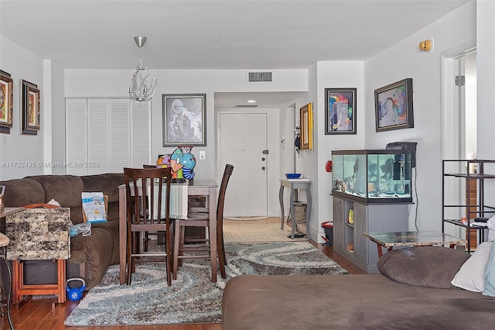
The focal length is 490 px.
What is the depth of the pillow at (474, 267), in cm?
238.1
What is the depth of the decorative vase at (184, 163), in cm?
477.0
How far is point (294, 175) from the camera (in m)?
6.980
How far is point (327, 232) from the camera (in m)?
6.098
